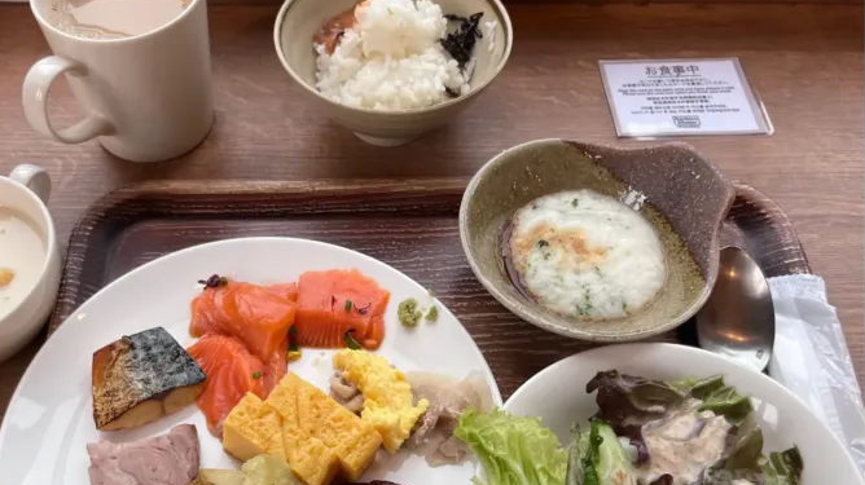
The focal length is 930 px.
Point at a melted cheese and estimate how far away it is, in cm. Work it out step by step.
Position in the image: (587, 255)
Edge pixels: (512, 226), (664, 282)
Span in the image = √((664 - 512)² + (282 - 226)²) = 162 px
True span ≈ 8.9 cm
Distance from the camera = focal length × true span / span in the image = 930 × 8.9 / 162 = 51.1 cm
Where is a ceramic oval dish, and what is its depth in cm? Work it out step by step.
Position in the image: (620, 176)
Edge pixels: (460, 211), (716, 232)
Span in the image = √((716 - 460)² + (232 - 211)²) = 257 px
True span ≈ 14.1 cm
Distance from the camera = focal length × true span / span in the image = 930 × 14.1 / 257 = 51.0 cm
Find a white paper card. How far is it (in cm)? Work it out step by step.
Position in the image: (681, 97)
Edge pixels: (606, 89), (762, 106)
Span in the image = √((762 - 606)² + (106 - 89)²) = 157 px
True span ≈ 10.4 cm
Distance from the camera = focal length × true span / span in the image = 930 × 10.4 / 157 = 61.6 cm
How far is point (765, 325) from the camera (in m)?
0.483
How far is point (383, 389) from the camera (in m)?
0.464
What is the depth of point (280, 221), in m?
0.559
